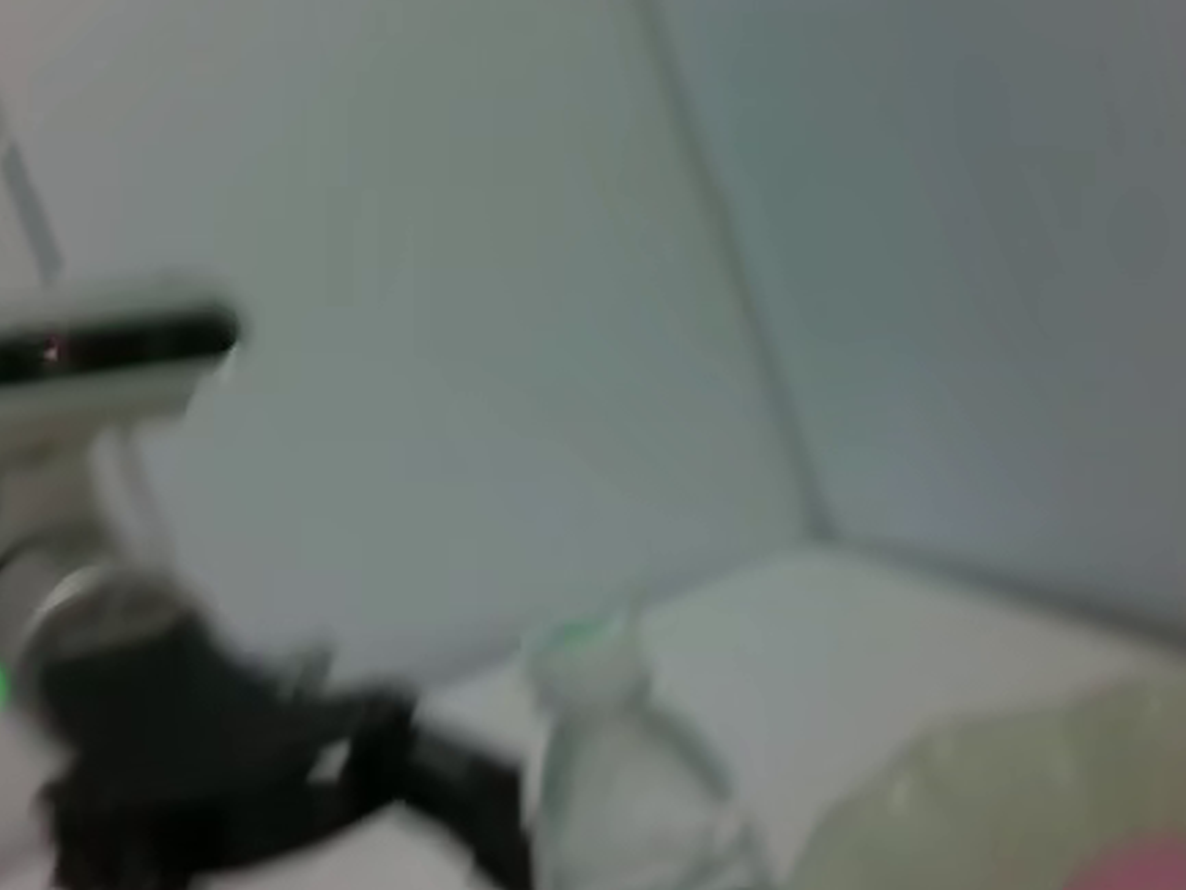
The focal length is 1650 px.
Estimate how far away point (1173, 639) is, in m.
0.75
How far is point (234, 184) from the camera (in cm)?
86.1
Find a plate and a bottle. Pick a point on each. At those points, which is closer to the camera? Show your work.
Plate: pixel (935, 872), depth ≈ 54.3 cm
Bottle: pixel (655, 877), depth ≈ 42.1 cm
Compare the depths: 42.1 < 54.3
Closer to the camera: bottle
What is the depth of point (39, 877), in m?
0.83
